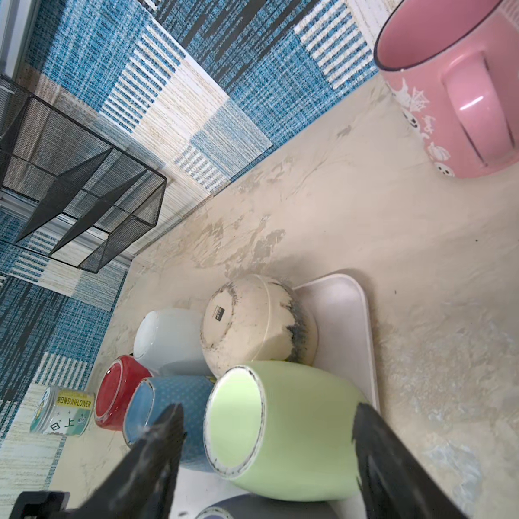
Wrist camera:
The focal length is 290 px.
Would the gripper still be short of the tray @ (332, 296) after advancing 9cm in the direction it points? Yep.
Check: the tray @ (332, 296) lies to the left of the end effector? Nope.
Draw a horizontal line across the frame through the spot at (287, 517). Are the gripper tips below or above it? Above.
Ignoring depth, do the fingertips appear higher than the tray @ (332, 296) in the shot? Nope.
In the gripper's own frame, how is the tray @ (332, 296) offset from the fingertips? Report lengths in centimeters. 6.2 right; 7.6 down; 18.5 forward
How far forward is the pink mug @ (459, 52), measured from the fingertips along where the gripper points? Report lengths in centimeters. 13.1
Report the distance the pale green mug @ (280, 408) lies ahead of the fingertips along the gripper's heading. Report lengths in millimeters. 51
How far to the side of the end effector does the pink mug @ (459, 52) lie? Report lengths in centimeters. 10.5 right
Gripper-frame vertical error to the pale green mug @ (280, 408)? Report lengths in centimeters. 5.9 down
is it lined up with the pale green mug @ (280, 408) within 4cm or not Nope.
